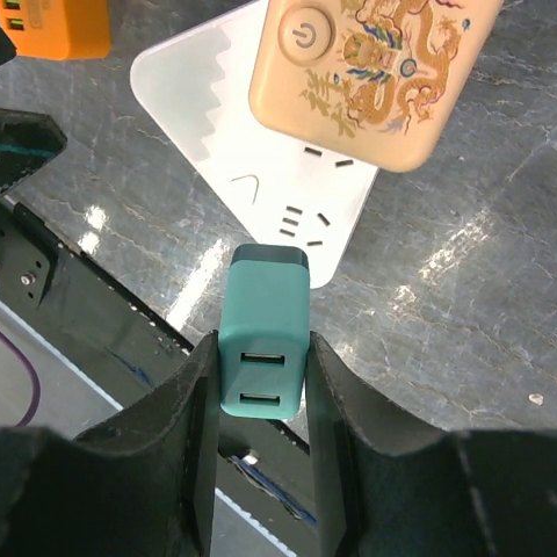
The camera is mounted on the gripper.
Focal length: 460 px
If the robot collected items in top-down order as shown in the photo, which of the teal plug at pixel [263, 331] or the power strip at pixel [294, 192] would be collected earlier?
the power strip
Which of the power strip at pixel [294, 192] or the teal plug at pixel [263, 331] sits with a smaller gap to the image's upper border?
the power strip
